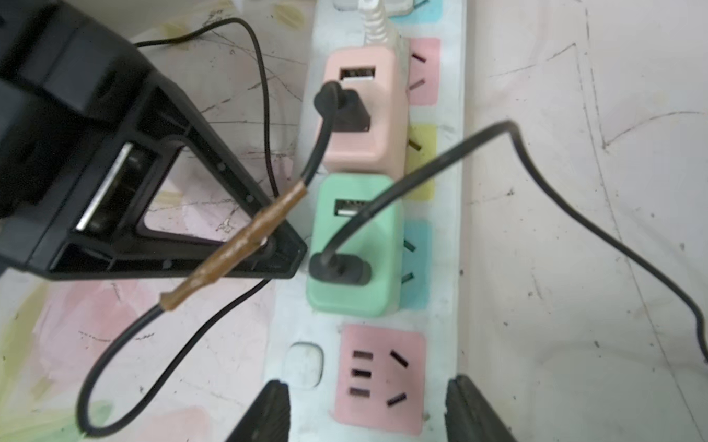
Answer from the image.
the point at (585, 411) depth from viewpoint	15.4 centimeters
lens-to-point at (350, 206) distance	11.2 centimeters
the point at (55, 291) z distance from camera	20.9 centimeters
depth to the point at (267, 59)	21.8 centimeters
